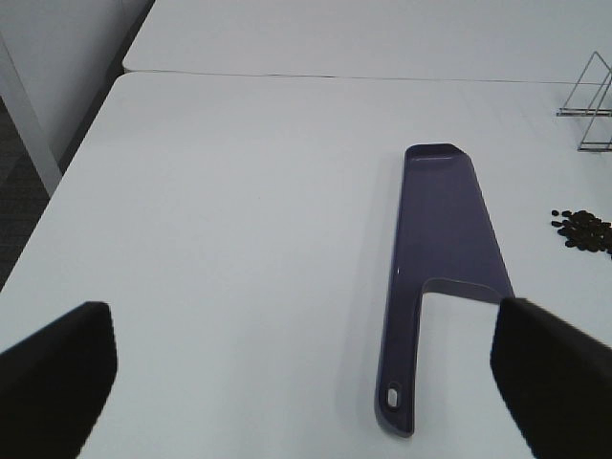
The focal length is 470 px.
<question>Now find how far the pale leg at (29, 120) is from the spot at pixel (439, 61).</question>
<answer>About 524 millimeters.</answer>
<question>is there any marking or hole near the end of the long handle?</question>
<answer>yeah, there's a small pale oval hole near the end of it.</answer>
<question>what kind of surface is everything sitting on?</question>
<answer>it's all on a plain, smooth white tabletop.</answer>
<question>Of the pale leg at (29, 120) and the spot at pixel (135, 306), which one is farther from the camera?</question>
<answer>The pale leg at (29, 120).</answer>
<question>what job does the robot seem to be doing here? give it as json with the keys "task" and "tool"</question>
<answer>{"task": "probably cleaning up a pile of small dark bits", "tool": "dustpan"}</answer>
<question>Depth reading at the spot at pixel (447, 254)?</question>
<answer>About 443 millimeters.</answer>
